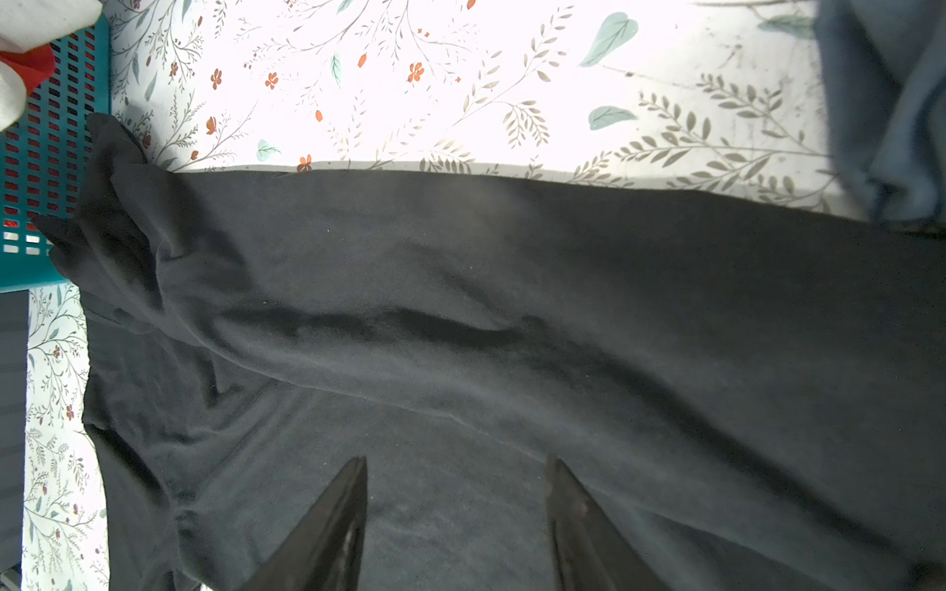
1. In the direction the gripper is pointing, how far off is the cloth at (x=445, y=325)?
103 millimetres
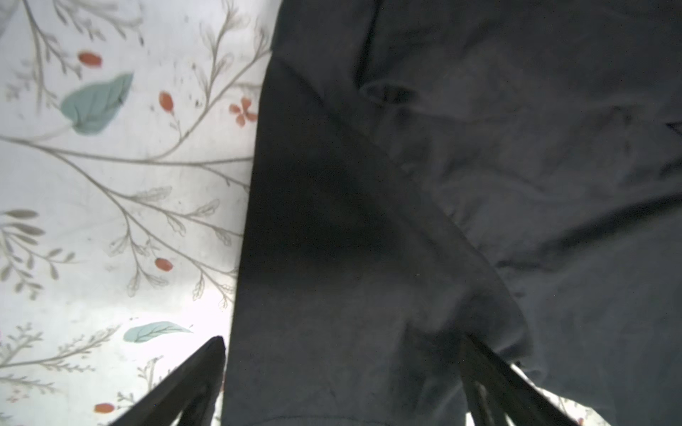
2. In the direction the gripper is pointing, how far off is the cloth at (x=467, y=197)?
58 millimetres
